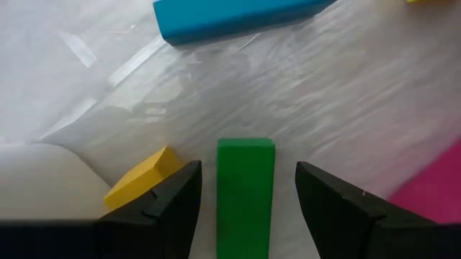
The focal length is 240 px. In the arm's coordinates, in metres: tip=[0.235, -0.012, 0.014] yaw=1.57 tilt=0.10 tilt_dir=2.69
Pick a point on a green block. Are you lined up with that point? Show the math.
Green block: at (245, 180)
Going straight down, the gripper lands at: (250, 165)
Offset right in the picture ≈ -0.002 m
Offset up in the picture ≈ -0.008 m
Picture right, in the arm's axes = (cos(yaw), sin(yaw)) = (cos(1.57), sin(1.57)) = (0.001, 1.000)
Picture up, in the arm's axes = (-sin(yaw), cos(yaw)) = (-1.000, 0.001)
Move = offset right × picture right + offset up × picture up = -0.002 × (0.001, 1.000) + (-0.008) × (-1.000, 0.001) = (0.008, -0.002) m
Target = tip + move = (0.235, -0.012) + (0.008, -0.002) = (0.243, -0.014) m
Length of the move = √(0.008² + (-0.002)²) = 0.008 m
Lined up (within 0.02 m)? 0.008 < 0.02, so yes
